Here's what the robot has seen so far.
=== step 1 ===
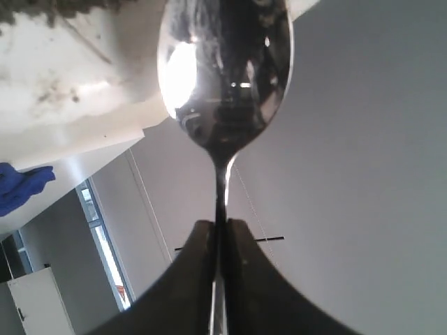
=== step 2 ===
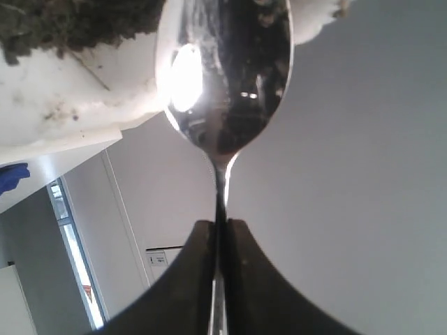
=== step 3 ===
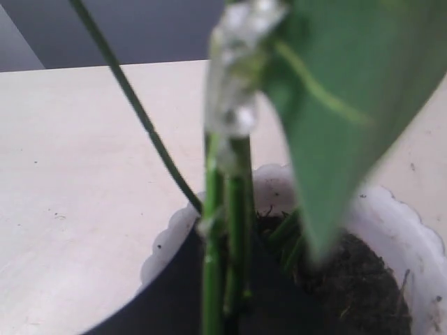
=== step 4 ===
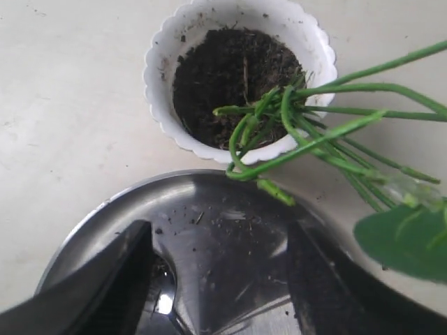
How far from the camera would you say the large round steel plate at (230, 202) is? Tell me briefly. The large round steel plate at (230, 202) sits about 266 mm away.
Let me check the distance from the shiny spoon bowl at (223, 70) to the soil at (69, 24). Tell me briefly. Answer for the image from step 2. Around 52 mm.
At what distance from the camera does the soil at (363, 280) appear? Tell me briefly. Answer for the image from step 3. 145 mm, roughly.
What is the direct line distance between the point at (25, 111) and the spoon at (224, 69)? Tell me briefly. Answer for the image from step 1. About 60 mm, straight-line.
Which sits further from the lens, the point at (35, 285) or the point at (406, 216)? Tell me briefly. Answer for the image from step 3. The point at (35, 285), it's more distant.
